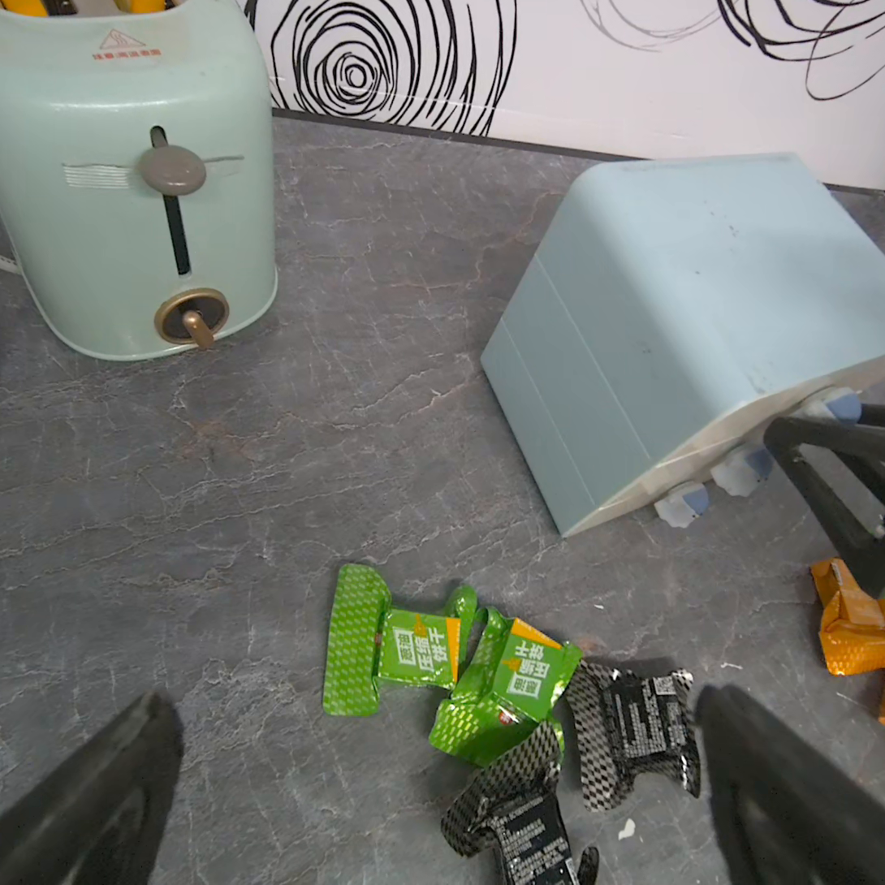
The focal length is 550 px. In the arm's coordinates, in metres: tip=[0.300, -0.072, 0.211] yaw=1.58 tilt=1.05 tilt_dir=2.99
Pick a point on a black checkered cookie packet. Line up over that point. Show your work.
Black checkered cookie packet: pixel (635, 737)
Where the gripper would land: (323, 749)
Gap right in the picture ≈ 0.160 m
Gap up in the picture ≈ 0.005 m
Picture right, in the arm's axes = (cos(yaw), sin(yaw)) = (cos(1.58), sin(1.58)) = (-0.009, 1.000)
Picture up, in the arm's axes = (-sin(yaw), cos(yaw)) = (-1.000, -0.009)
Move = gap right × picture right + gap up × picture up = 0.160 × (-0.009, 1.000) + 0.005 × (-1.000, -0.009) = (-0.006, 0.160) m
Target = tip + move = (0.300, -0.072) + (-0.006, 0.160) = (0.294, 0.088) m
Length of the move = √((-0.006)² + 0.160²) = 0.160 m
Already lined up (within 0.02 m)? 0.160 ≥ 0.02, so no
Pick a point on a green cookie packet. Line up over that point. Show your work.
Green cookie packet: pixel (386, 643)
Where the gripper would land: (323, 749)
Gap right in the picture ≈ 0.025 m
Gap up in the picture ≈ 0.043 m
Picture right, in the arm's axes = (cos(yaw), sin(yaw)) = (cos(1.58), sin(1.58)) = (-0.009, 1.000)
Picture up, in the arm's axes = (-sin(yaw), cos(yaw)) = (-1.000, -0.009)
Move = gap right × picture right + gap up × picture up = 0.025 × (-0.009, 1.000) + 0.043 × (-1.000, -0.009) = (-0.043, 0.025) m
Target = tip + move = (0.300, -0.072) + (-0.043, 0.025) = (0.257, -0.047) m
Length of the move = √((-0.043)² + 0.025²) = 0.050 m
Already lined up (within 0.02 m)? 0.050 ≥ 0.02, so no
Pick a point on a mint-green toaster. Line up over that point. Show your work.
Mint-green toaster: pixel (110, 115)
Where the gripper would land: (323, 749)
Gap right in the picture ≈ -0.116 m
Gap up in the picture ≈ 0.192 m
Picture right, in the arm's axes = (cos(yaw), sin(yaw)) = (cos(1.58), sin(1.58)) = (-0.009, 1.000)
Picture up, in the arm's axes = (-sin(yaw), cos(yaw)) = (-1.000, -0.009)
Move = gap right × picture right + gap up × picture up = -0.116 × (-0.009, 1.000) + 0.192 × (-1.000, -0.009) = (-0.191, -0.118) m
Target = tip + move = (0.300, -0.072) + (-0.191, -0.118) = (0.109, -0.190) m
Length of the move = √((-0.191)² + (-0.118)²) = 0.225 m
Already lined up (within 0.02 m)? 0.225 ≥ 0.02, so no
